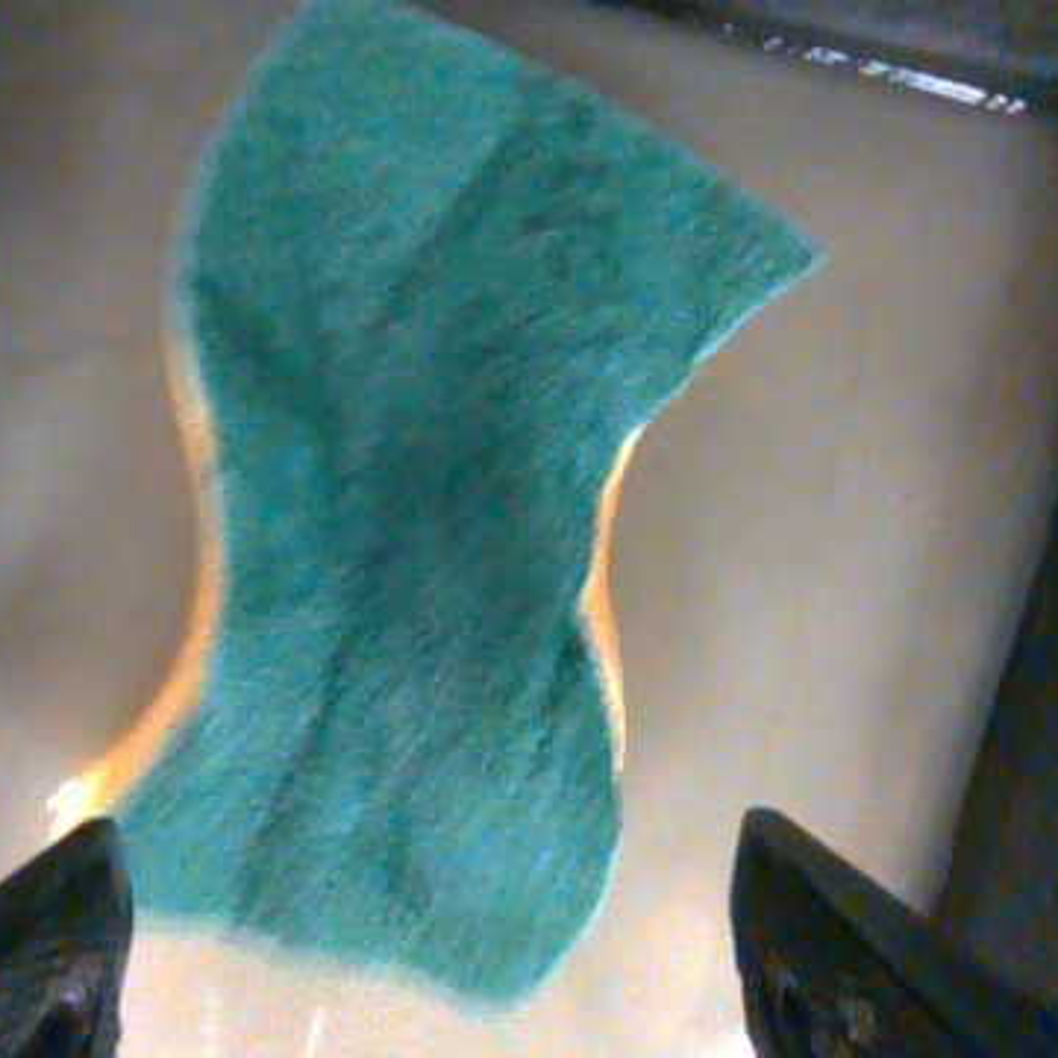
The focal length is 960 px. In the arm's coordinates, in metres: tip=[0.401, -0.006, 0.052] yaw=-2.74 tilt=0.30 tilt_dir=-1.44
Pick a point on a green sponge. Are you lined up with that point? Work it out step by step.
Green sponge: at (471, 268)
Spot straight below the gripper: (412, 756)
Gap right in the picture ≈ 0.007 m
Gap up in the picture ≈ 0.061 m
Picture right, in the arm's axes = (cos(yaw), sin(yaw)) = (cos(-2.74), sin(-2.74)) = (-0.920, -0.391)
Picture up, in the arm's axes = (-sin(yaw), cos(yaw)) = (0.391, -0.920)
Move = gap right × picture right + gap up × picture up = 0.007 × (-0.920, -0.391) + 0.061 × (0.391, -0.920) = (0.017, -0.059) m
New position = tip + move = (0.401, -0.006) + (0.017, -0.059) = (0.418, -0.065) m
Distance to move = √(0.017² + (-0.059)²) = 0.061 m
Lined up (within 0.02 m)? 0.061 ≥ 0.02, so no
